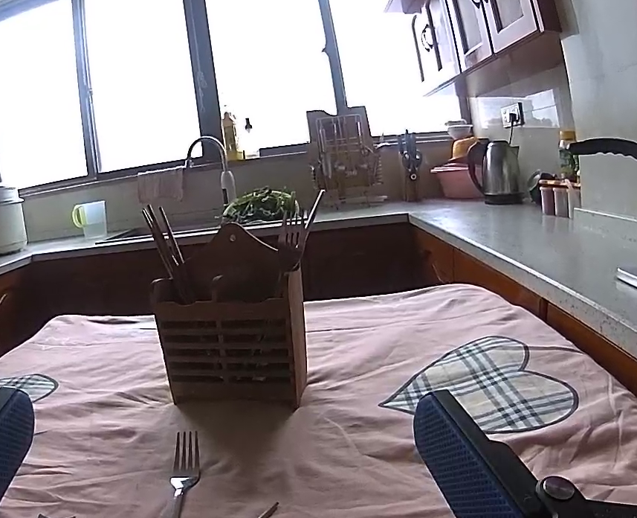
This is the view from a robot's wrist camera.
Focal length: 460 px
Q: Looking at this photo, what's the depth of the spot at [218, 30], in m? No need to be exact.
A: Roughly 2.12 m
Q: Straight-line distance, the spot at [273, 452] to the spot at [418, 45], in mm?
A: Roughly 1976 mm
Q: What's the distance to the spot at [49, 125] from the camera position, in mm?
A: Roughly 2147 mm
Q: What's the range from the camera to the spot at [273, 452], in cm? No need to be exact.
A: Roughly 37 cm
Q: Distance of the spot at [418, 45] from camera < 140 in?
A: Yes
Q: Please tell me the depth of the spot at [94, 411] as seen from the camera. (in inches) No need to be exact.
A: Roughly 17 in
